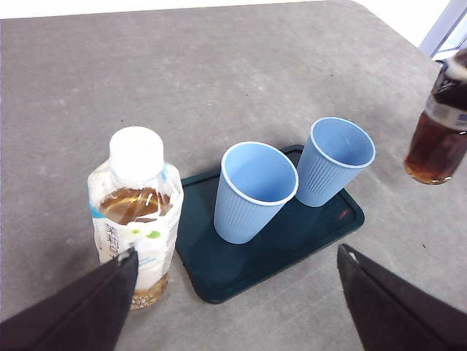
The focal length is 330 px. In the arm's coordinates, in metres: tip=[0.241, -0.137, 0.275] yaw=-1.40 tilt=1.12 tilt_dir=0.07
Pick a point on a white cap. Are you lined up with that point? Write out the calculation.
White cap: pixel (136, 146)
Spot straight below the gripper: below the picture
Gap right in the picture ≈ -0.055 m
Gap up in the picture ≈ 0.085 m
Picture right, in the arm's axes = (cos(yaw), sin(yaw)) = (cos(-1.40), sin(-1.40)) = (0.170, -0.985)
Picture up, in the arm's axes = (-sin(yaw), cos(yaw)) = (0.985, 0.170)
Move = gap right × picture right + gap up × picture up = -0.055 × (0.170, -0.985) + 0.085 × (0.985, 0.170) = (0.074, 0.069) m
New position = tip + move = (0.241, -0.137) + (0.074, 0.069) = (0.315, -0.068) m
Distance to move = √(0.074² + 0.069²) = 0.101 m
Lined up (within 0.02 m)? 0.101 ≥ 0.02, so no
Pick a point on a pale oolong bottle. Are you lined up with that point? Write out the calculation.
Pale oolong bottle: pixel (135, 188)
Spot straight below the gripper: below the picture
Gap right in the picture ≈ -0.055 m
Gap up in the picture ≈ 0.074 m
Picture right, in the arm's axes = (cos(yaw), sin(yaw)) = (cos(-1.40), sin(-1.40)) = (0.170, -0.985)
Picture up, in the arm's axes = (-sin(yaw), cos(yaw)) = (0.985, 0.170)
Move = gap right × picture right + gap up × picture up = -0.055 × (0.170, -0.985) + 0.074 × (0.985, 0.170) = (0.064, 0.067) m
New position = tip + move = (0.241, -0.137) + (0.064, 0.067) = (0.305, -0.070) m
Distance to move = √(0.064² + 0.067²) = 0.093 m
Lined up (within 0.02 m)? 0.093 ≥ 0.02, so no
